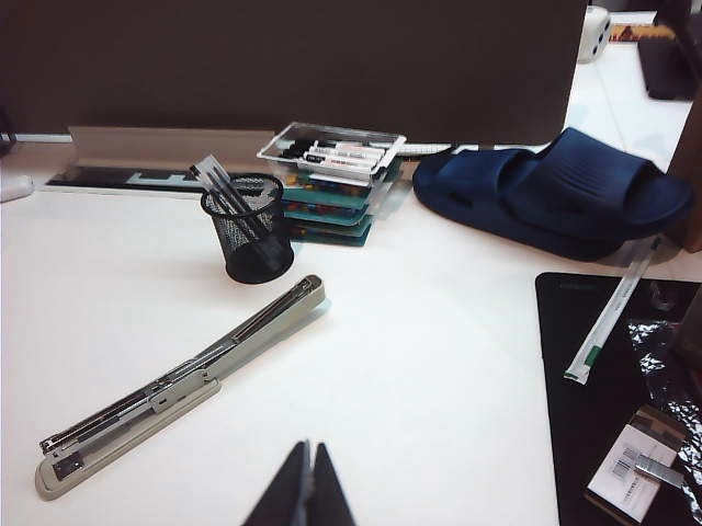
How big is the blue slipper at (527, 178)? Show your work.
Real size ≈ 28.2 cm
Opposite edges: (448, 153), (670, 225)
Size in pixels = √((670 − 448)² + (225 − 153)²) = 233 px
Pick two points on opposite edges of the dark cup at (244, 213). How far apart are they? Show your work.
Real size ≈ 12.8 cm
Opposite edges: (238, 174), (256, 282)
Size in pixels = √((256 − 238)² + (282 − 174)²) = 109 px
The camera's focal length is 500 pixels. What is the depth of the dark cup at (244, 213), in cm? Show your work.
Distance from the camera = focal length × real size ÷ size in pixels = 500 × 12.8 ÷ 109 = 58.7 cm
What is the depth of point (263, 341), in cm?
49.7
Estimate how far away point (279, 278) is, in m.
0.588
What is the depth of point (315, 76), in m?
0.722
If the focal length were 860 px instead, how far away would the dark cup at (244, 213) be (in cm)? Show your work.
Distance from the camera = focal length × real size ÷ size in pixels = 860 × 12.8 ÷ 109 = 101.0 cm
